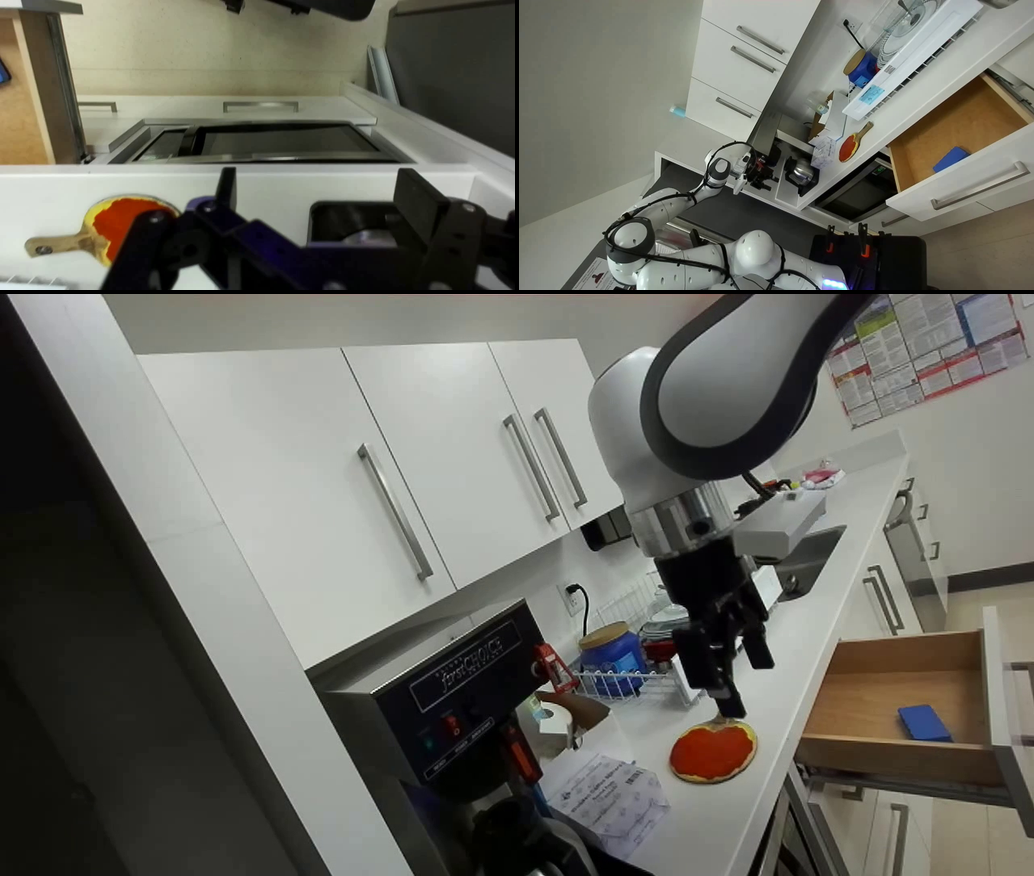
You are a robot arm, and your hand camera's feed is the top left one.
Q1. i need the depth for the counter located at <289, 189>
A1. roughly 18 inches

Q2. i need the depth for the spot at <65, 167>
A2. roughly 18 inches

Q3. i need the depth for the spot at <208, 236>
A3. roughly 4 inches

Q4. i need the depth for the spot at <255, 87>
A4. roughly 48 inches

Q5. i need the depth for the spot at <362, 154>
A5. roughly 23 inches

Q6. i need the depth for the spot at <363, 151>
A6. roughly 24 inches

